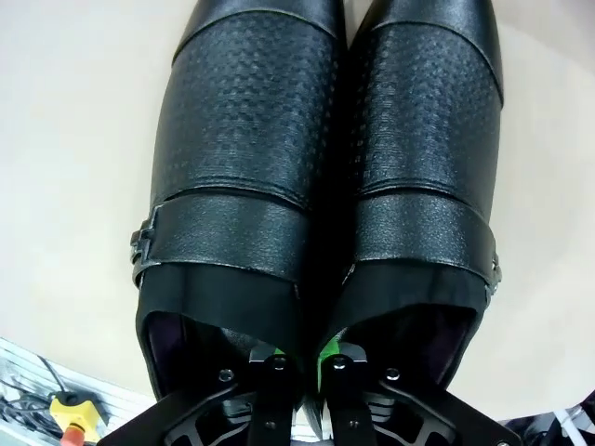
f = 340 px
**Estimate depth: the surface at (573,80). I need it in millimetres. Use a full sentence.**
Seen from the camera, the surface at (573,80) lies at a depth of 148 millimetres.

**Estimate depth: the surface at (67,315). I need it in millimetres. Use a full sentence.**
Seen from the camera, the surface at (67,315) lies at a depth of 213 millimetres.

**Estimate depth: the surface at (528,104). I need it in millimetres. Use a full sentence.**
Seen from the camera, the surface at (528,104) lies at a depth of 157 millimetres.

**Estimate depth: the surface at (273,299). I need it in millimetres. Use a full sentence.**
Seen from the camera, the surface at (273,299) lies at a depth of 94 millimetres.

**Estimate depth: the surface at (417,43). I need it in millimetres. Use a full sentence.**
Seen from the camera, the surface at (417,43) lies at a depth of 108 millimetres.

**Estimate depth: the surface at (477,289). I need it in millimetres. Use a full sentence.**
Seen from the camera, the surface at (477,289) lies at a depth of 99 millimetres.

